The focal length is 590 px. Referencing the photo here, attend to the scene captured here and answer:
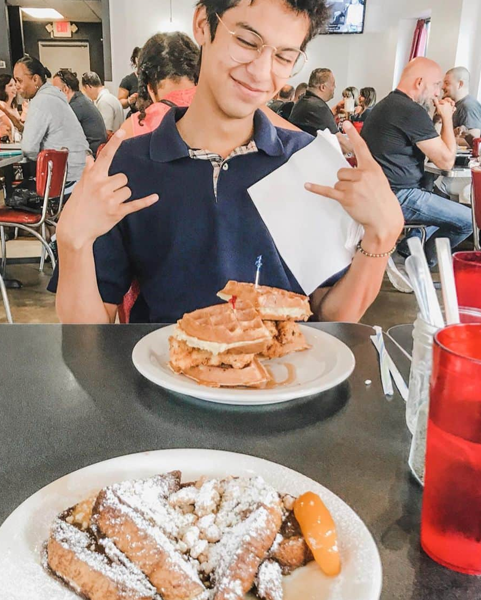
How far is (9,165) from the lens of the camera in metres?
5.31

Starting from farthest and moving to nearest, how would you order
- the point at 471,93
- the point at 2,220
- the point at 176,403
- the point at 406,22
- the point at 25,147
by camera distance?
the point at 406,22, the point at 471,93, the point at 25,147, the point at 2,220, the point at 176,403

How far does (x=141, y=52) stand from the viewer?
382cm

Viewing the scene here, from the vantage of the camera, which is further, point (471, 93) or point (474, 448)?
point (471, 93)

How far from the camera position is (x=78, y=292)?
55.6 inches

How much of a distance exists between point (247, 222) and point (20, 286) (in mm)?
3541

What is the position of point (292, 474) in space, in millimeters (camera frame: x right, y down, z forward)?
(61, 206, 693)

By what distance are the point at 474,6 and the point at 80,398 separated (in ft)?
30.5

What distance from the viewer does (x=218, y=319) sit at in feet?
3.54

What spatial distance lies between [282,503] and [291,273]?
1.08 meters

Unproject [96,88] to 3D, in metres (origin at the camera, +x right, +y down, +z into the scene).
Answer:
(-1.97, -2.89, 8.14)

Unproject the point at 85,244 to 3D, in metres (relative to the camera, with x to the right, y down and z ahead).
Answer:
(-0.35, -0.12, 1.33)

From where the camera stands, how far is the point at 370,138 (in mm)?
4745

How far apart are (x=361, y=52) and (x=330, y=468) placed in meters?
13.8

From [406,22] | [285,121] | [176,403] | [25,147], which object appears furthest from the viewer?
[406,22]

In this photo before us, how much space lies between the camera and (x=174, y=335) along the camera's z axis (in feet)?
3.55

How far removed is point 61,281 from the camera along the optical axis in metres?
1.41

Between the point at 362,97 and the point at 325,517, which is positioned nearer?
the point at 325,517

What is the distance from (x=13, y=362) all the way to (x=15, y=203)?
3920 mm

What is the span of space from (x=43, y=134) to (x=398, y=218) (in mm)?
4476

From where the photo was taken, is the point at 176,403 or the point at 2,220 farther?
the point at 2,220

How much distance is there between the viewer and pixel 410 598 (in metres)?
0.56

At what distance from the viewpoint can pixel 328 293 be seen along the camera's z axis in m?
1.60
